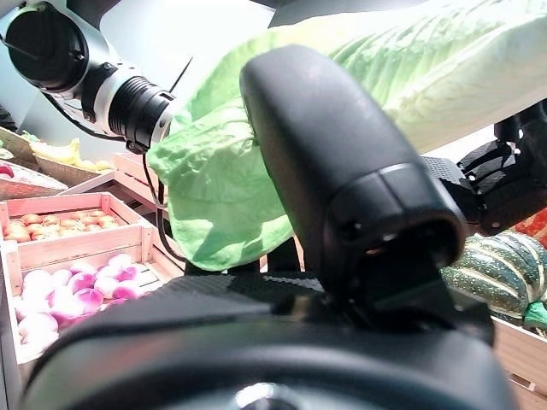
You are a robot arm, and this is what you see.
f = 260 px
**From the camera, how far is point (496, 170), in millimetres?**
198 millimetres

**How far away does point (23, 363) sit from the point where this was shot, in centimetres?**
35.4 centimetres

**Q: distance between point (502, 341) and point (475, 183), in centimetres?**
27.5 centimetres

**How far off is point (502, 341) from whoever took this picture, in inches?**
13.1 inches

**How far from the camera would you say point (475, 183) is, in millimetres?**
202 millimetres

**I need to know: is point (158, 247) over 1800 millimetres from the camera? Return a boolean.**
False

